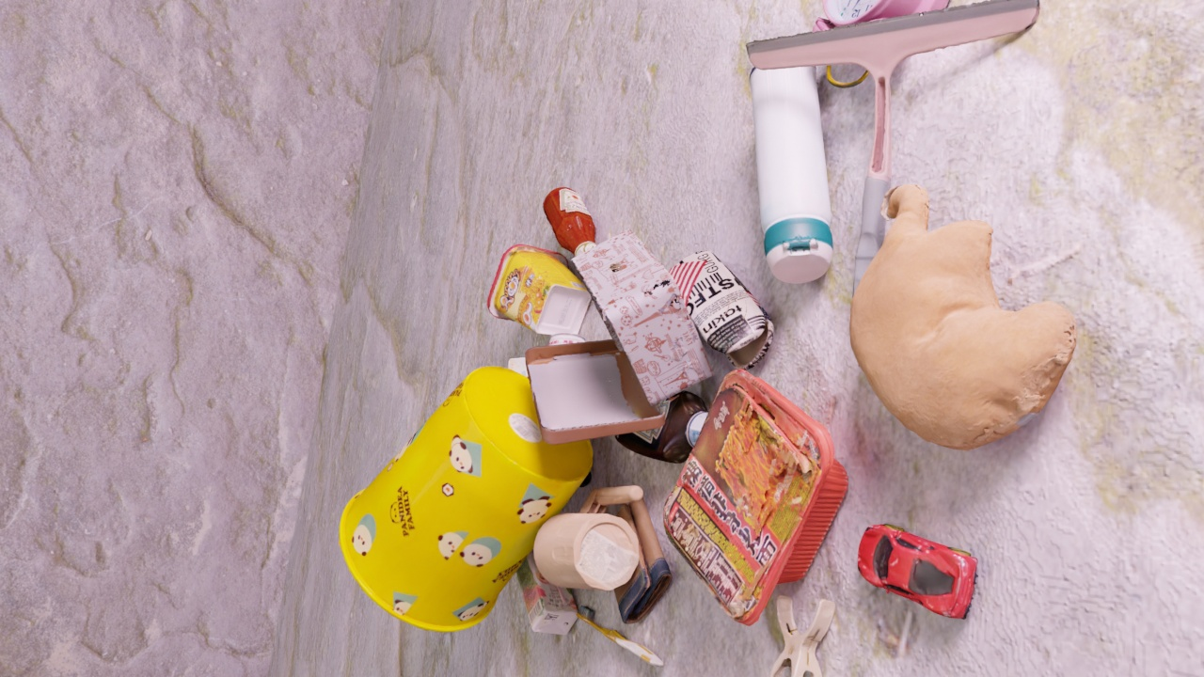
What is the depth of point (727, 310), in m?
0.86
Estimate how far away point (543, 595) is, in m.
1.08
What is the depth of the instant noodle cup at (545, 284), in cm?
123.6
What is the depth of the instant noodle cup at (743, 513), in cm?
76.6
